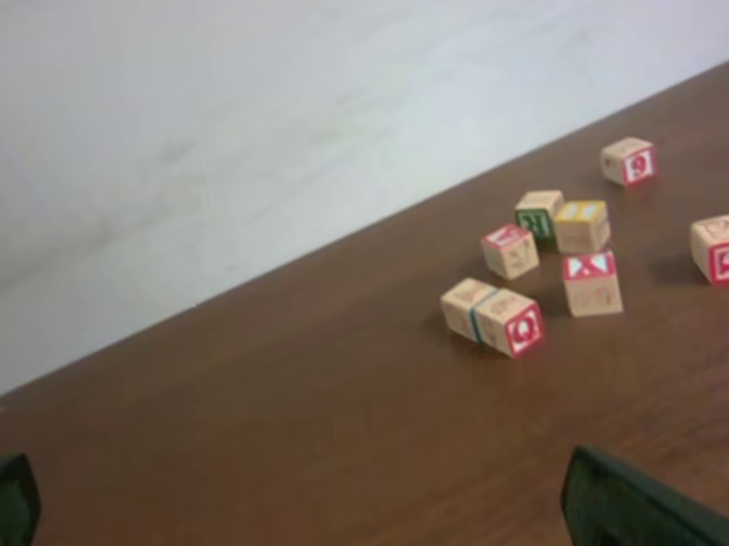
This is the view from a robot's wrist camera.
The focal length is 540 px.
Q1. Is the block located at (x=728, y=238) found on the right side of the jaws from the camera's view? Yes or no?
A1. yes

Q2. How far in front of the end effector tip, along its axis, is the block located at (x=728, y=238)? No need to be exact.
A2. 9 inches

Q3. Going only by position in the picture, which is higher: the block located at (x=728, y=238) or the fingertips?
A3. the block located at (x=728, y=238)

